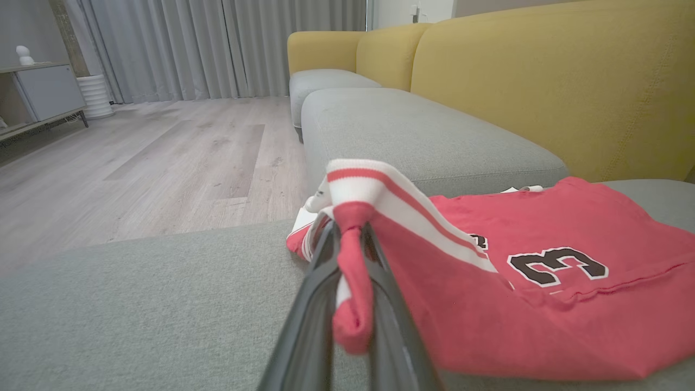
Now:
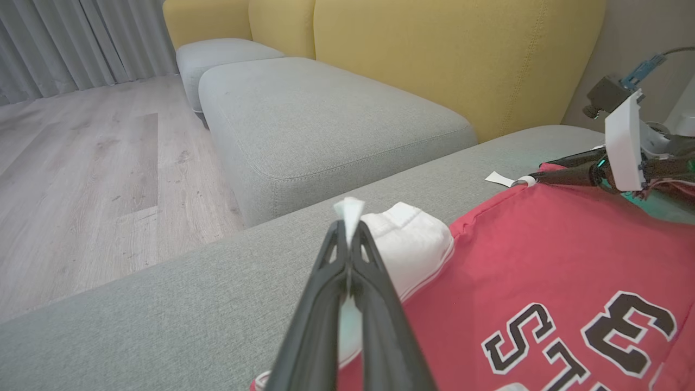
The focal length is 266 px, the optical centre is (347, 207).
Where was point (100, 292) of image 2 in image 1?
[193, 234]
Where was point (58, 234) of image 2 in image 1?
[168, 203]
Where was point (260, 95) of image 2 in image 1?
[353, 113]
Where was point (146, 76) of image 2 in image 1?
[262, 94]
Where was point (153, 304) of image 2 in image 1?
[230, 248]
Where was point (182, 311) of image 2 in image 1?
[251, 259]
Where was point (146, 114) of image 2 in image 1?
[256, 124]
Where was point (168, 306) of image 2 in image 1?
[241, 252]
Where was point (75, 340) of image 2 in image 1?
[167, 259]
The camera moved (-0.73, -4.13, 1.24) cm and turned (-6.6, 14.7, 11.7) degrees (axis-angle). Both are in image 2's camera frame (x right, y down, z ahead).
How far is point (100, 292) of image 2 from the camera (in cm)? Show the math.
Match in image 1: (193, 234)
Lens distortion: too large to triangulate
Estimated depth ~ 25.3 cm
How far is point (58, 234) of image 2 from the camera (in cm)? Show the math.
Match in image 1: (168, 203)
Lens distortion: too large to triangulate
Estimated depth ~ 82.9 cm
